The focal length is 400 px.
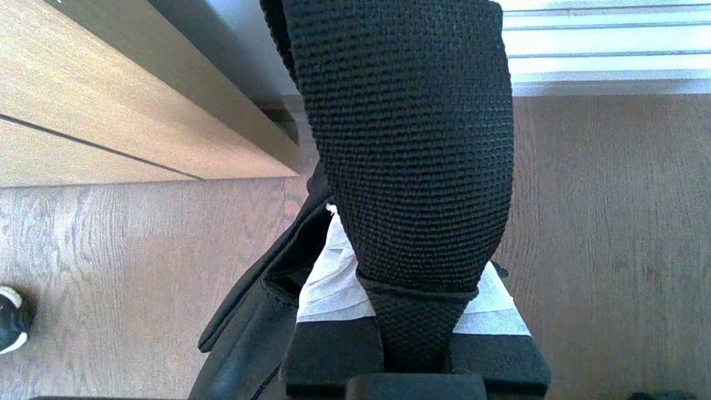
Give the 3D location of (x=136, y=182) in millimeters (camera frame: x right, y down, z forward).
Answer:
(-341, -28, 619)

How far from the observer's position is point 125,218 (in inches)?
24.20

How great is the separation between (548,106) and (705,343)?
1.317ft

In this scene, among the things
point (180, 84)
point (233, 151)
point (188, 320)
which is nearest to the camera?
point (180, 84)

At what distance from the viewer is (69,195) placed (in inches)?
24.47

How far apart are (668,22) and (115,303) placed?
88.3cm

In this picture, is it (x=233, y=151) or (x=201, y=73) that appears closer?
(x=201, y=73)

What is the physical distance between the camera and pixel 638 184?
581mm

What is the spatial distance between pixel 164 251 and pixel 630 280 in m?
0.69

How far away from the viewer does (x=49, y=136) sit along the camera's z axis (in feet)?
1.14

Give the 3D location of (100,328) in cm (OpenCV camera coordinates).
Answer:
(-38.3, 19.3, 59.3)

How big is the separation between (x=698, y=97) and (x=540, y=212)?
11.85 inches

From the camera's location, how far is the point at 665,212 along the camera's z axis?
575 millimetres

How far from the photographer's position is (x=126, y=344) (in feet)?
1.93

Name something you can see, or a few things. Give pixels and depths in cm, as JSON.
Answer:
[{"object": "floor track", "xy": [626, 46], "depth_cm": 53.1}]

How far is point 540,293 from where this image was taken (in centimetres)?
56.8

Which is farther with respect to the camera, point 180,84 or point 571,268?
point 571,268

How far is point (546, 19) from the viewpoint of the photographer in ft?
1.77
